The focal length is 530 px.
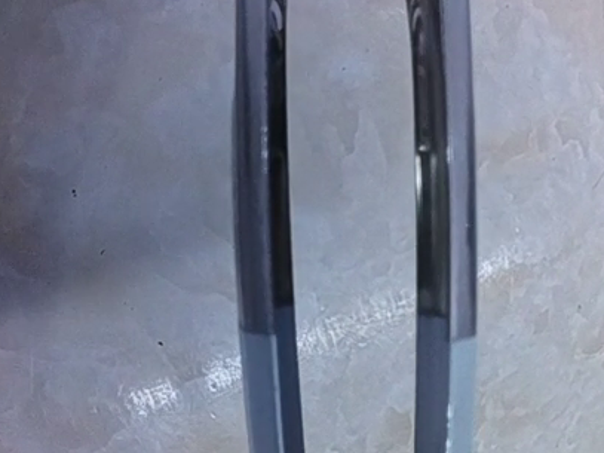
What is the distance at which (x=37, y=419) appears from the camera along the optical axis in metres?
0.146

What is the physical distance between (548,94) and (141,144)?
15.1 cm

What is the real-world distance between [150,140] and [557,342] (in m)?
0.186

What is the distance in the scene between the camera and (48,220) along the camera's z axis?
139 mm

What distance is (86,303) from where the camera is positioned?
0.146 metres

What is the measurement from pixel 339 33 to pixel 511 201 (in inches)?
3.57

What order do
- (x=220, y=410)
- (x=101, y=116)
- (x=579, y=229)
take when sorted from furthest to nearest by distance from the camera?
(x=579, y=229) > (x=220, y=410) > (x=101, y=116)

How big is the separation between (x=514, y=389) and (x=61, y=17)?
219 millimetres

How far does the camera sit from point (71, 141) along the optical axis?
5.42 inches

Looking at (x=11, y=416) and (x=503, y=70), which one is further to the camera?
(x=503, y=70)

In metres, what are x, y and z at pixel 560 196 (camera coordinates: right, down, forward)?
(0.105, -0.012, 0.196)

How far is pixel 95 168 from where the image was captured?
0.141 metres

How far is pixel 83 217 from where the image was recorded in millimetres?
142

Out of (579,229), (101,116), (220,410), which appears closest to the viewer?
(101,116)

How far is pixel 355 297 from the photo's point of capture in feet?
0.569

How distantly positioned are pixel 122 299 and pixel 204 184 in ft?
0.137

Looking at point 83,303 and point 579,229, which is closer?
point 83,303

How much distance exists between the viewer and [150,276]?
0.496 feet

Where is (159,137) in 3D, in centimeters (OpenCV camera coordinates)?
(-4.1, -2.5, 14.5)

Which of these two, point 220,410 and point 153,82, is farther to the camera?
point 220,410

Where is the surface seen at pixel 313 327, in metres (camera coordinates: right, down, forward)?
(0.004, 0.033, 0.171)

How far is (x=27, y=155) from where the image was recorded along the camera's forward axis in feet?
0.440
